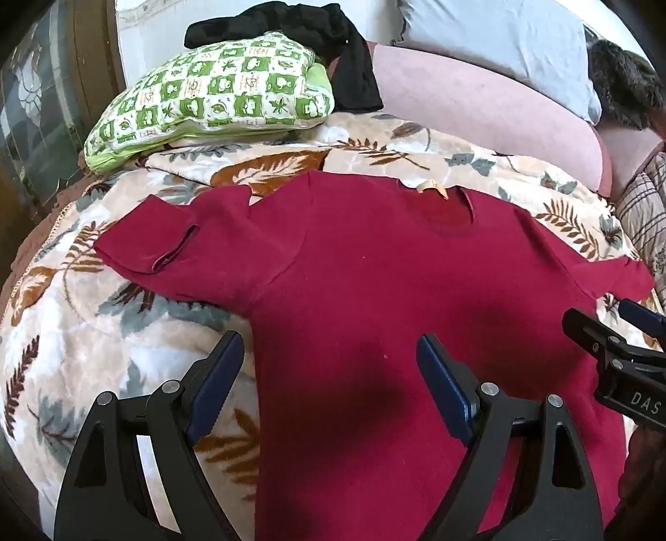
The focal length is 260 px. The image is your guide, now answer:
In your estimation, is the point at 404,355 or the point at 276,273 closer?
the point at 404,355

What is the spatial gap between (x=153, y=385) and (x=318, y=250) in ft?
0.58

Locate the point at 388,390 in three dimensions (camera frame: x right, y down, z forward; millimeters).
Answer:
(39, 77, 155)

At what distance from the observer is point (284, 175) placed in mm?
325

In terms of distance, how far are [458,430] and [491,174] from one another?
391 millimetres

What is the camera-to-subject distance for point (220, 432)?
0.14 metres

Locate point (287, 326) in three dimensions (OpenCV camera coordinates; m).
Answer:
(-0.030, 0.037, 0.180)

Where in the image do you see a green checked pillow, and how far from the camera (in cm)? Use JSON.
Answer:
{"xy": [217, 91], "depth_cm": 29.3}

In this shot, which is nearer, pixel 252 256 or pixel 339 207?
pixel 252 256

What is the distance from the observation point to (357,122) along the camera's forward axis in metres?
0.42

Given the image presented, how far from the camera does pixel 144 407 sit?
61 mm

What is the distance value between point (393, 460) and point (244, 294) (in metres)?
0.15

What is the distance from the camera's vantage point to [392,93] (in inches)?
15.32

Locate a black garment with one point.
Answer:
(333,49)

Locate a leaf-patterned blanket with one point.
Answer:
(104,325)

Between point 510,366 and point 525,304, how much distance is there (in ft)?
0.24

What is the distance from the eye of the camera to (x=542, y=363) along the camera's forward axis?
0.524 feet

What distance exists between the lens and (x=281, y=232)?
230mm

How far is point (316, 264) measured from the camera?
0.21m

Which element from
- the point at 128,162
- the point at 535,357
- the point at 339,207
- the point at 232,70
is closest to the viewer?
the point at 535,357
